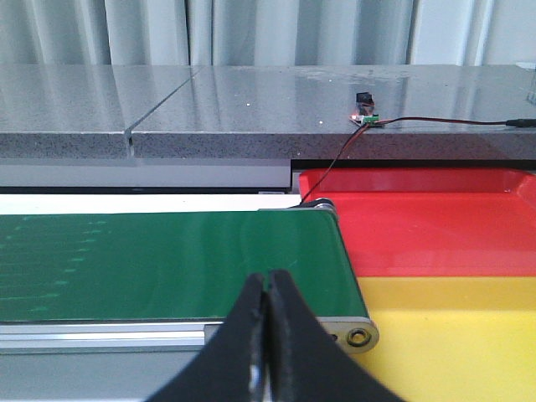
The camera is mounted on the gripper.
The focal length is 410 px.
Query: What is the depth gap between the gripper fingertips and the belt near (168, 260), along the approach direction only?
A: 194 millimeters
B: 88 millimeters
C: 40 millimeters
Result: A
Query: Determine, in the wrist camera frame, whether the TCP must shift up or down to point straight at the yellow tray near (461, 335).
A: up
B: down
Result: B
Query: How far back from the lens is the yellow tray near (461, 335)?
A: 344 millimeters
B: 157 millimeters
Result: A
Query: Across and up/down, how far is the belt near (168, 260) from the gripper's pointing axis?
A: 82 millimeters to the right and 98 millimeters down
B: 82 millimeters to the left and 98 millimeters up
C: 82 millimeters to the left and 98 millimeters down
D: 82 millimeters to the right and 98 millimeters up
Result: C
